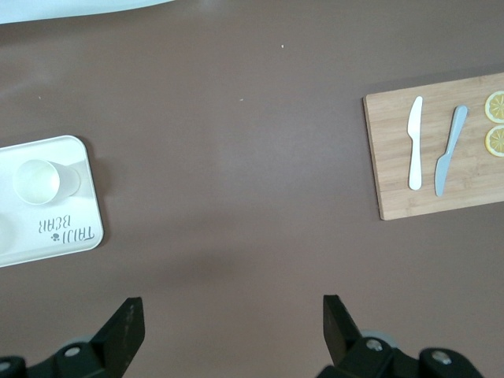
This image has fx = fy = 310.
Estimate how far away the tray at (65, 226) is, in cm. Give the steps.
True span ≈ 22.1 cm
Edges: (31, 142), (53, 256)
Span in the image = √((53 − 31)² + (256 − 142)²) = 116 px
Depth = focal length × true span ÷ span in the image = 310 × 22.1 ÷ 116 = 59.1 cm
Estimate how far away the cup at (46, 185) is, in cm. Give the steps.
True span ≈ 7.5 cm
Edges: (46, 161), (46, 202)
Span in the image = 202 − 161 = 41 px
Depth = focal length × true span ÷ span in the image = 310 × 7.5 ÷ 41 = 56.7 cm
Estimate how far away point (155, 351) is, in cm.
59.0
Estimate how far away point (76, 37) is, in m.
0.57
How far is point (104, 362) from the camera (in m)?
0.11
